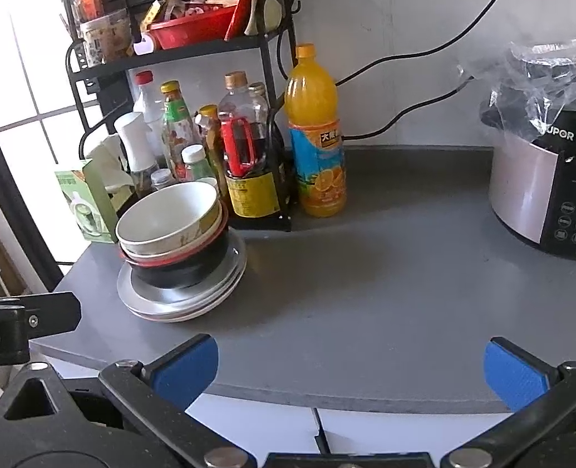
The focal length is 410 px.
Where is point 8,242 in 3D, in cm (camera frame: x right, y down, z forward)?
(-109.3, 2.7, 134.2)

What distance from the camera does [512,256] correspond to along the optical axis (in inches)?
22.09

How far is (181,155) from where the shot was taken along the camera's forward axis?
2.417ft

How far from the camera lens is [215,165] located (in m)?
0.725

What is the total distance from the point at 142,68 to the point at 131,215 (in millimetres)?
414

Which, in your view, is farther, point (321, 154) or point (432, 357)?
point (321, 154)

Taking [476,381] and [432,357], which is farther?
[432,357]

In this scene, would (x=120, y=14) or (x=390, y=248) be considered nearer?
(x=390, y=248)

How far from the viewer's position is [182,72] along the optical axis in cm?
79.6

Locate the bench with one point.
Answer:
(392, 295)

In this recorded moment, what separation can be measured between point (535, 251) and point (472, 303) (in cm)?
15.8

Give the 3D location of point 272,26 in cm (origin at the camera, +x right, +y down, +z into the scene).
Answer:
(-3.4, -33.8, 62.0)

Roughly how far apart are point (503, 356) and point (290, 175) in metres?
0.644

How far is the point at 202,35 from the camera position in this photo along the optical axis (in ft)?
1.912

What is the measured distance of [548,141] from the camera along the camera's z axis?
43.6 cm

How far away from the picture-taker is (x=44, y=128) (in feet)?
3.349

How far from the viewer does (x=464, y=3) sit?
58.4cm

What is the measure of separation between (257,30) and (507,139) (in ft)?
1.278
